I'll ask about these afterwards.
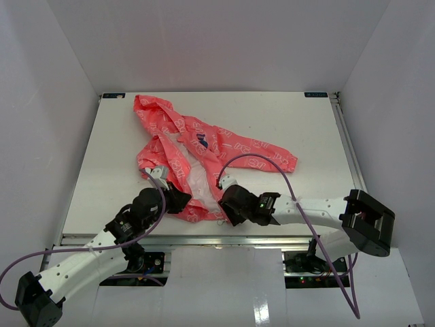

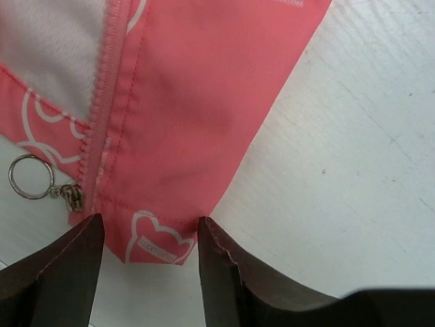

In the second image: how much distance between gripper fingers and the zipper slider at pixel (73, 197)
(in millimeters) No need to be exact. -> about 42 millimeters
